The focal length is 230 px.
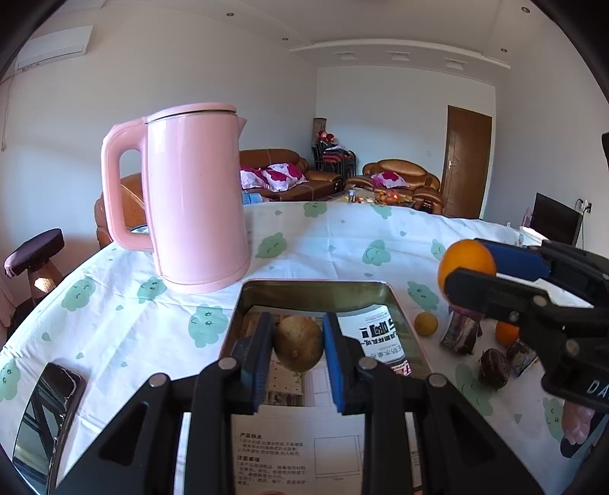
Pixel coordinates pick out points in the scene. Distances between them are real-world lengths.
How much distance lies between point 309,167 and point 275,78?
1.749 metres

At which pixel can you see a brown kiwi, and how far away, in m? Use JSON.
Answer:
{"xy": [298, 343], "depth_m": 0.104}

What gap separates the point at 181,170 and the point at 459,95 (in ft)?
15.690

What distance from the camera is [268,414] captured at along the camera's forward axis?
145 mm

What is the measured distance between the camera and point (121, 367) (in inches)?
6.24

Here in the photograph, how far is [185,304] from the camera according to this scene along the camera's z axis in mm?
257

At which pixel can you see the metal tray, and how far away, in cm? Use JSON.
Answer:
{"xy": [316, 289], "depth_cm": 23.5}

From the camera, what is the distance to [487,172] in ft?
9.675

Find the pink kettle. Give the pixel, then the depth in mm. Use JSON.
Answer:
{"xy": [194, 198], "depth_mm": 242}

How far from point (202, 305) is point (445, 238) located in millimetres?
452

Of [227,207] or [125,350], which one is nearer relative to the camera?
[125,350]

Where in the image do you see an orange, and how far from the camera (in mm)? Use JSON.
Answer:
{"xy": [463, 259], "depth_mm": 95}

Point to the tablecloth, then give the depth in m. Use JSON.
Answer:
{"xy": [126, 316], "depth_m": 0.220}

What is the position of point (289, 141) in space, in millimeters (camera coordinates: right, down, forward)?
(-155, -2067, 3673)

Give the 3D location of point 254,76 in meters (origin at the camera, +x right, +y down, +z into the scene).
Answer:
(-0.628, -2.648, 2.542)

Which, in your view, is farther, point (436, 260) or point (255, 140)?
point (255, 140)

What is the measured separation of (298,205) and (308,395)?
338 millimetres

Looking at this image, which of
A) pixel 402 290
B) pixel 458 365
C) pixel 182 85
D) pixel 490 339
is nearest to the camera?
pixel 458 365

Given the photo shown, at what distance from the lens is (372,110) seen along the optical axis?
3.553 metres

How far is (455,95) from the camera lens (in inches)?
103.41

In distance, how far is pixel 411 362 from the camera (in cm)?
16.3

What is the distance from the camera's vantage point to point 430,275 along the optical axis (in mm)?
326
